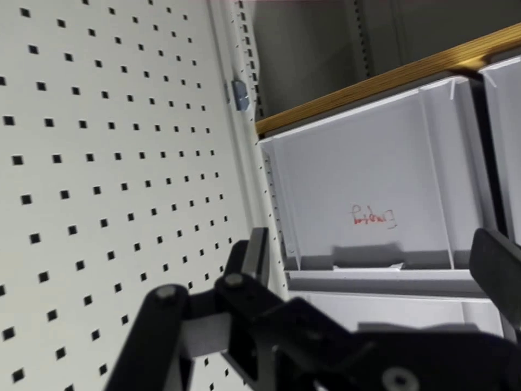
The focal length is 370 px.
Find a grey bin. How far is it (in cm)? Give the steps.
Pixel: (379, 182)
Endpoints: (363, 104), (397, 264)
Size in pixels = sqrt((397 - 363)**2 + (264 - 104)**2) = 164 px
Real size ~ 26.8 cm
Depth = focal length * real size / size in pixels = 370 * 26.8 / 164 = 60.5 cm
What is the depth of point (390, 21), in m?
1.17
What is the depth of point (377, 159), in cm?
60.2
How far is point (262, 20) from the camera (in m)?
0.85
